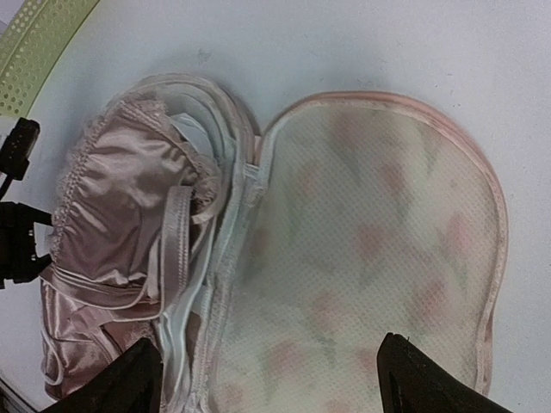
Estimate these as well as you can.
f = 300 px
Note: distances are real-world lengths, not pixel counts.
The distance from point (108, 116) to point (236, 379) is 8.7 in.
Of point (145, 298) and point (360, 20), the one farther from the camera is point (360, 20).
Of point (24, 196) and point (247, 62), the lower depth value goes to point (247, 62).
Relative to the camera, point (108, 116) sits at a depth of 8.0 in.
